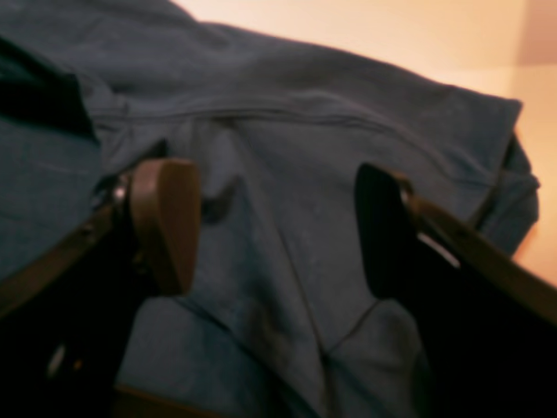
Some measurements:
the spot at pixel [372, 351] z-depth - 18.2 centimeters
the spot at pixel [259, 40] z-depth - 20.2 centimeters
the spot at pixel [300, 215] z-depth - 18.7 centimeters
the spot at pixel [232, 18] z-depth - 20.3 centimeters
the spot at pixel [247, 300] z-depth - 17.4 centimeters
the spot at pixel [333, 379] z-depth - 17.6 centimeters
